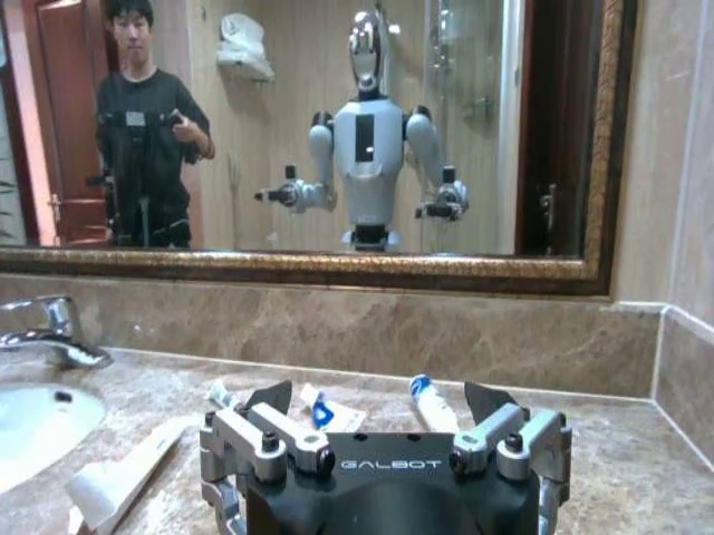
Query: Relative to the camera, is the strip at (122, 478) farther off than the tubes at (430, 405)?
(a) No (b) Yes
Result: (a) No
Query: How far does the camera sit from point (278, 97)?
(a) 78.8 inches (b) 37.5 inches (c) 114.2 inches (d) 54.3 inches
Result: (c) 114.2 inches
Query: What depth does the camera see point (262, 230) at?
(a) 113.9 inches (b) 76.7 inches
Result: (a) 113.9 inches
Query: Can you tell how far point (277, 71) is from the camera?
(a) 547.2 inches (b) 249.2 inches (c) 1201.9 inches (d) 113.4 inches
Result: (d) 113.4 inches
Query: Which is further into the scene, point (173, 488) or point (374, 214)?
(a) point (374, 214) (b) point (173, 488)
Result: (a) point (374, 214)
Query: In terms of distance from the camera, does point (157, 276) exceed point (601, 202)?
(a) Yes (b) No
Result: (a) Yes
